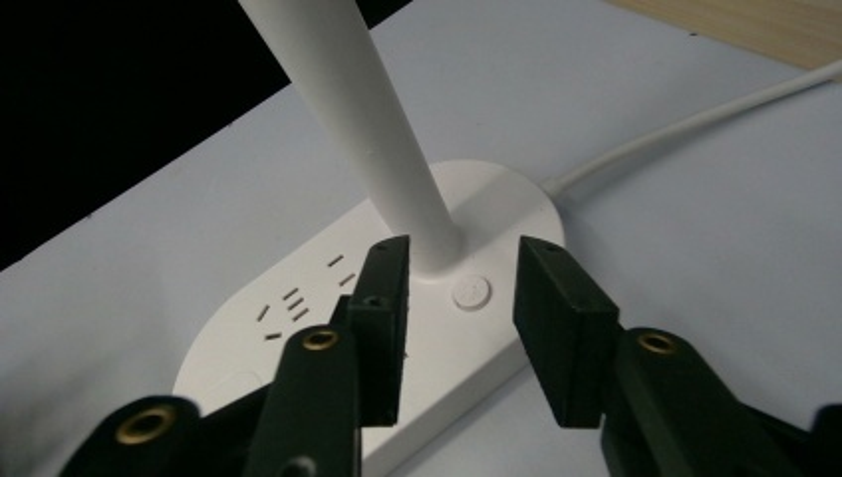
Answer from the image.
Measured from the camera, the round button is 16.0 centimetres away.
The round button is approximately 1.4 centimetres in width.
